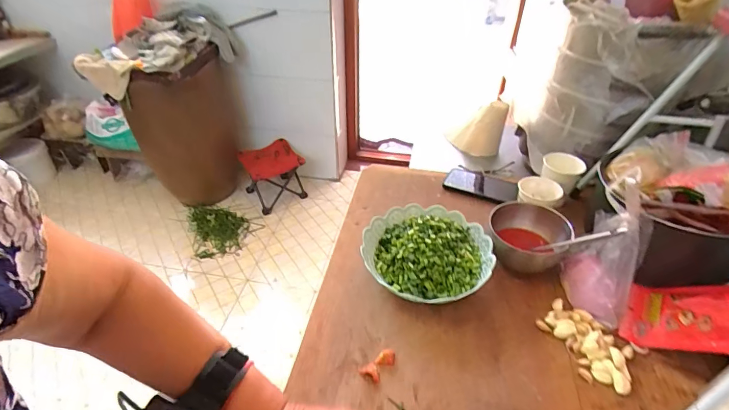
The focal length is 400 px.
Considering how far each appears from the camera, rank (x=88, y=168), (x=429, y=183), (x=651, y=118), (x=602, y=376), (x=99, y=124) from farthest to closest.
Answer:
(x=88, y=168), (x=99, y=124), (x=429, y=183), (x=651, y=118), (x=602, y=376)

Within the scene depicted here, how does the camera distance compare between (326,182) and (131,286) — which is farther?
(326,182)

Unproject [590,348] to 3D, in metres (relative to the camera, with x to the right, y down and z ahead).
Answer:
(0.304, 0.194, 0.540)

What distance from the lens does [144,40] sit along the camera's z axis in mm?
1542

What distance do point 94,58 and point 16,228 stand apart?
1.63 metres

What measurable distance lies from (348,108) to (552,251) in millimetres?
1741

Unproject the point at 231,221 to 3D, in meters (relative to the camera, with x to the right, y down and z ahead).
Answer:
(-0.646, 0.080, 1.905)

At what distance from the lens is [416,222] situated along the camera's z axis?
2.196ft

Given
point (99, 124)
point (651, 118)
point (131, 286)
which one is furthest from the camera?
point (99, 124)

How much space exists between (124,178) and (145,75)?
856 mm

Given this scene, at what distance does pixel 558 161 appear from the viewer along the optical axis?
0.75m

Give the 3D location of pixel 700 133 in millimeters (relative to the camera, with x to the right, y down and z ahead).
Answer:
(557, -119, 673)

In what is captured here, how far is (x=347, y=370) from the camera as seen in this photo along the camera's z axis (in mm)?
530

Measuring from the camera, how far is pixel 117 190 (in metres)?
2.05

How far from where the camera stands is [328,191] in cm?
205.9

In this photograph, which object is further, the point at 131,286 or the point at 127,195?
the point at 127,195

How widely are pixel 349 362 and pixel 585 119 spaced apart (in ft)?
2.02

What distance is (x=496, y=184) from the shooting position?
0.95 metres

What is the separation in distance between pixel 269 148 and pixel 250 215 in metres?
0.36

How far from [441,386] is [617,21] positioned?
0.64 m

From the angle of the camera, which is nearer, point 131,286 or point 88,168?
point 131,286

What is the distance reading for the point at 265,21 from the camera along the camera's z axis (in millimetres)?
1517

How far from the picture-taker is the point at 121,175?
2.07m
